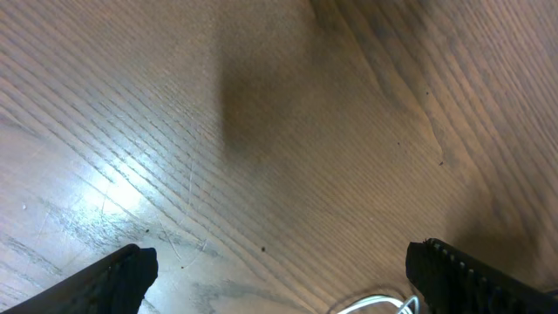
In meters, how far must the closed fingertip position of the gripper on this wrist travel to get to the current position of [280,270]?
0.154

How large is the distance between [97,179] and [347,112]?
187 millimetres

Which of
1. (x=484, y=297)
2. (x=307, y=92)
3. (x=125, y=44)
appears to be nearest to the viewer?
(x=484, y=297)

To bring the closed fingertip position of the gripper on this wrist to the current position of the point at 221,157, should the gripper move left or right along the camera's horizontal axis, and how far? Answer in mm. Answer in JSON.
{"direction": "left", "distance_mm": 43}

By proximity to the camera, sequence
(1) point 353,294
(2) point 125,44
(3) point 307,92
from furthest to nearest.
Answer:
1. (1) point 353,294
2. (3) point 307,92
3. (2) point 125,44

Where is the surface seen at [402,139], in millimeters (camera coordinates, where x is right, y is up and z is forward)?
(102, 15, 238)

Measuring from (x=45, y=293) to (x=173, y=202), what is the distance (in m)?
0.148

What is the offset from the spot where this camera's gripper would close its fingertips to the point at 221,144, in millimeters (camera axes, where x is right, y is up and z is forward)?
(-42, 43, 111)

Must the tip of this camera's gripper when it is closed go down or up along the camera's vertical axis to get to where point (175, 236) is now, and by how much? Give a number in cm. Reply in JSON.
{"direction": "down", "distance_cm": 2.6}

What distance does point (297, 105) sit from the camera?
0.698 ft

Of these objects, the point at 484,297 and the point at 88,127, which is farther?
the point at 88,127

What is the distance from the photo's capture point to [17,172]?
181 mm

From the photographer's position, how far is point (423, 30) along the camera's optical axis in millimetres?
223

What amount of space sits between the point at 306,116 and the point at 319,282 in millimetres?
145

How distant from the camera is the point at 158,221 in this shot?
20.7 centimetres

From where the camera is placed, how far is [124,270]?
8.2cm

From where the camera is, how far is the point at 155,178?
0.200 metres

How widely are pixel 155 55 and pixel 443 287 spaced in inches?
7.72

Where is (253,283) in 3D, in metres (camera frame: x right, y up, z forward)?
(-0.023, -0.104, 0.233)

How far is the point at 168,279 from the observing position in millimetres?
217

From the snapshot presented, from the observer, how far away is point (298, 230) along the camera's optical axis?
23.3 centimetres

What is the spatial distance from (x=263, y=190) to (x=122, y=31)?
143mm

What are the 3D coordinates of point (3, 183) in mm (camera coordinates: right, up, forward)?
(-178, -17, 180)

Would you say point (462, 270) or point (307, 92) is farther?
point (307, 92)

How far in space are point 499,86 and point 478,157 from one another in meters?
0.065

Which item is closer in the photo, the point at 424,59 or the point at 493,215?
the point at 424,59

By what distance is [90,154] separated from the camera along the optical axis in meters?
0.188
